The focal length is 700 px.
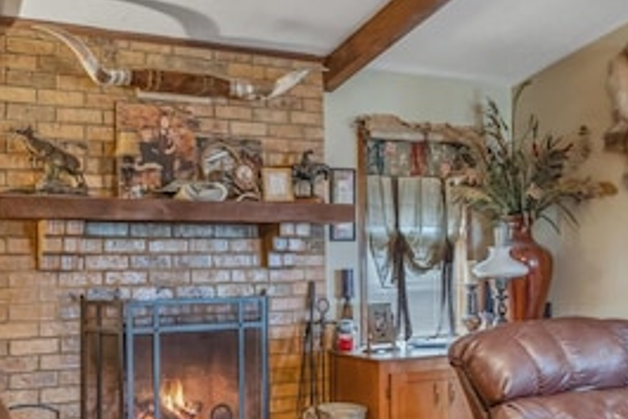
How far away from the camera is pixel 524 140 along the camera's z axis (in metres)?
4.94

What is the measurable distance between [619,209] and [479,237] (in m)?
0.83

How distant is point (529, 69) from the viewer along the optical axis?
16.0 ft

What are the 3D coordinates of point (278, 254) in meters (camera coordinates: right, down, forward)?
(-0.22, 0.26, 4.00)

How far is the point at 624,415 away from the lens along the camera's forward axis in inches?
101

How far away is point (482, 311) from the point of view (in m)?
4.59

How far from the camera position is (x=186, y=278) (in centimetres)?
372

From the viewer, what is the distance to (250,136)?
4.00m

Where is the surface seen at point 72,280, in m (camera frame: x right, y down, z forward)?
(-1.23, 0.36, 3.39)

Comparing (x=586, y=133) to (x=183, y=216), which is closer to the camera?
(x=183, y=216)

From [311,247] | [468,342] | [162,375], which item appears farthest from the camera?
[311,247]

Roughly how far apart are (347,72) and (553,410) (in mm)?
2309

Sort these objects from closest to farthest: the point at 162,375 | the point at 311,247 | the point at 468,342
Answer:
the point at 468,342, the point at 162,375, the point at 311,247

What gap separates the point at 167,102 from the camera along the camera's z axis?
3.75 metres

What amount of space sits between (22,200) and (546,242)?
11.1 ft

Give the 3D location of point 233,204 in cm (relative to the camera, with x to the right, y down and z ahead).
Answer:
(-43, -2, 361)

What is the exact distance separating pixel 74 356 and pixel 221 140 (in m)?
1.41

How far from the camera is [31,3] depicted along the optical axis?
3.27 metres

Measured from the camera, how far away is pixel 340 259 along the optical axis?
14.0 ft

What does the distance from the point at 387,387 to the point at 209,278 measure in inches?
43.7

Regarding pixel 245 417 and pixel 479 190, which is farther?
pixel 479 190

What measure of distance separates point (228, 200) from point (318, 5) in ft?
3.61

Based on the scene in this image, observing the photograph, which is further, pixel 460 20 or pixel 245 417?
pixel 460 20
